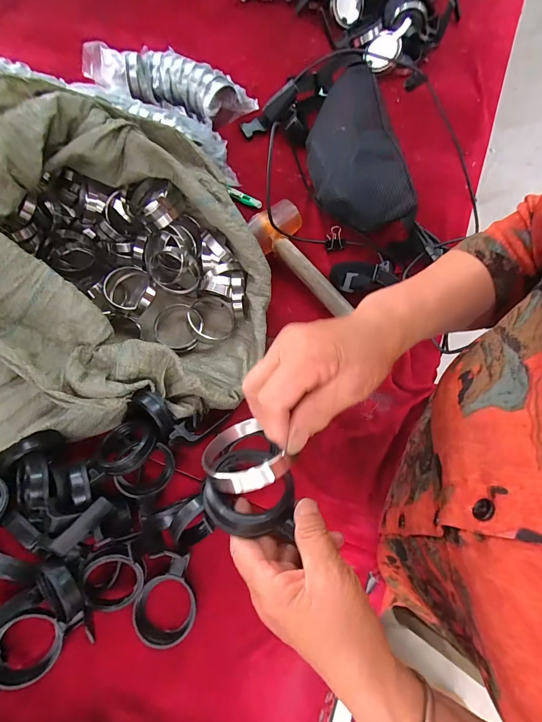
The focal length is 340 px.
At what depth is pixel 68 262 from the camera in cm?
54.8

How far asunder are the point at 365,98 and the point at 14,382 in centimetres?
65.2

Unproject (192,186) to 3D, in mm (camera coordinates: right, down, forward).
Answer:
(-98, -219, 426)

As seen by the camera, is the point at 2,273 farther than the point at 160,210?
No

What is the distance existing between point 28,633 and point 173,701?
7.45 inches

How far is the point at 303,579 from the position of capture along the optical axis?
0.221 meters

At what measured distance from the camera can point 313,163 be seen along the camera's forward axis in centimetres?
58.9

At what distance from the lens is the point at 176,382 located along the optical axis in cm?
43.6

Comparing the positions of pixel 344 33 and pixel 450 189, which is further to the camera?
pixel 344 33

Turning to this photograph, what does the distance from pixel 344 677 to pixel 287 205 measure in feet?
1.774

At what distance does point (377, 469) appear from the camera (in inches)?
17.81

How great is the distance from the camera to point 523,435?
0.594 ft

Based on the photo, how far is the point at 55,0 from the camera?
783mm

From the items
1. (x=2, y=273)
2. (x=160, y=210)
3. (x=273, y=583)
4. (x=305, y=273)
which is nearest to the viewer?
(x=273, y=583)

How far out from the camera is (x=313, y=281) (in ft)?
1.679

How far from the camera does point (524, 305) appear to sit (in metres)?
0.209

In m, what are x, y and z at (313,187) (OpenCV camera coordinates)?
(0.074, -0.300, 0.586)

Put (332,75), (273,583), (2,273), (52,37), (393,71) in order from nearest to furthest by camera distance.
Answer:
(273,583) < (2,273) < (332,75) < (393,71) < (52,37)

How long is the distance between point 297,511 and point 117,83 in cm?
80.0

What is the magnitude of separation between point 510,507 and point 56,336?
47.4 centimetres

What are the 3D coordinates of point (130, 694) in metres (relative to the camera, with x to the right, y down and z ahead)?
(-0.163, 0.389, 0.396)

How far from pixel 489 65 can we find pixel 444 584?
97.8cm

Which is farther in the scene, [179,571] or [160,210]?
[160,210]
